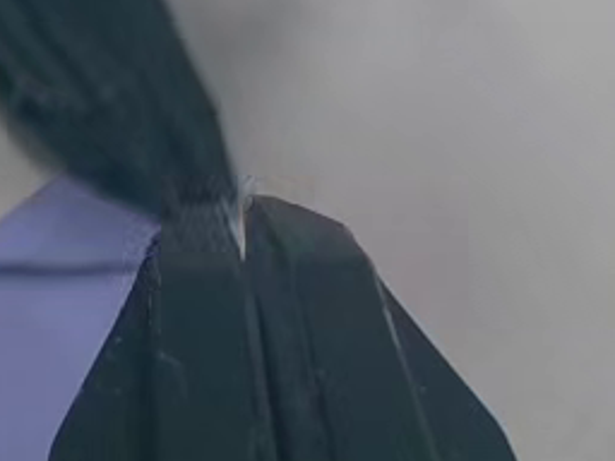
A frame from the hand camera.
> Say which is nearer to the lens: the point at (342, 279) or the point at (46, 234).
The point at (342, 279).
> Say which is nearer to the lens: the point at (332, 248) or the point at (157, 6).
The point at (332, 248).
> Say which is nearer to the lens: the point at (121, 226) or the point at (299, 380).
The point at (299, 380).
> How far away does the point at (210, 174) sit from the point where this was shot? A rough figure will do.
16 cm.
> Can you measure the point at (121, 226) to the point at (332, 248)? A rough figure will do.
9 cm.
